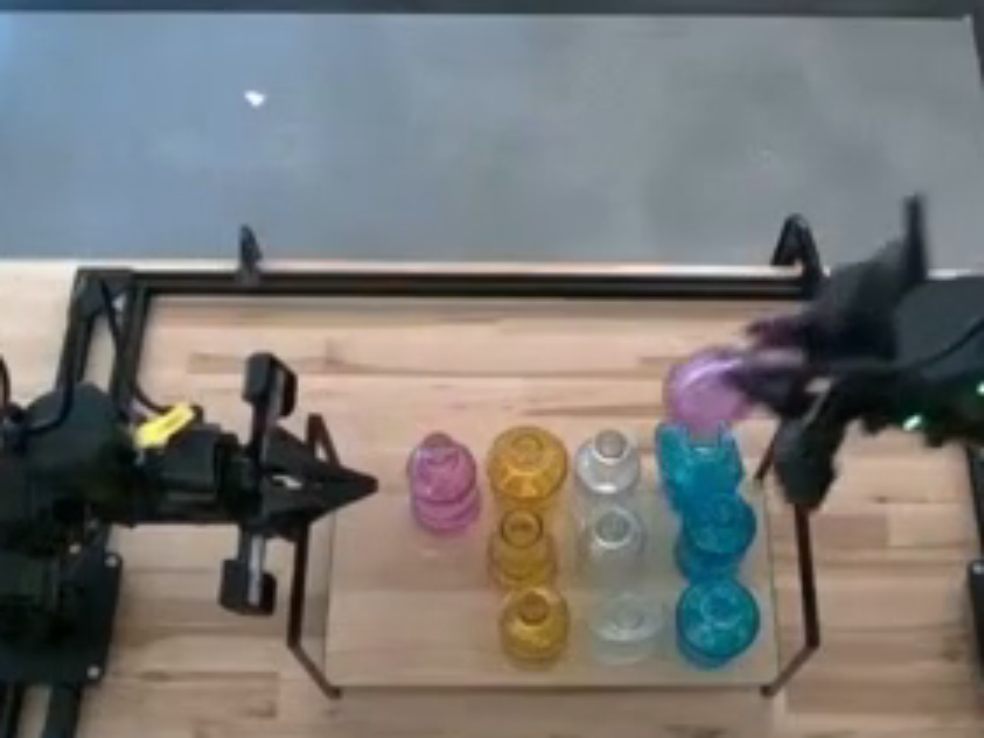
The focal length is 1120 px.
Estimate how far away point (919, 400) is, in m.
0.634
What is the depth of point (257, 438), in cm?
78.3
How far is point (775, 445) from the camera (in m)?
0.641
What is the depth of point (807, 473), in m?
0.639
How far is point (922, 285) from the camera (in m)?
0.698
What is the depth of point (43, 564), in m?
0.927
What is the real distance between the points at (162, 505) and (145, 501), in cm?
2.0
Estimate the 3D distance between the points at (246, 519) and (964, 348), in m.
0.468
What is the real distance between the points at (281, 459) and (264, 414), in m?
0.049
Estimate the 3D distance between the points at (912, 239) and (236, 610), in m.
0.494
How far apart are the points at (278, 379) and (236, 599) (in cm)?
16.5
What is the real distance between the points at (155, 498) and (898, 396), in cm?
49.4
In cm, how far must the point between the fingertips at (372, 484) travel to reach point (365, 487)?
0.7
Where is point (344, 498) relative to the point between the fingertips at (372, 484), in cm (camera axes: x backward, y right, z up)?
0.2, -1.9, -1.0
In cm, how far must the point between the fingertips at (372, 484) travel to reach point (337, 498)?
2.6
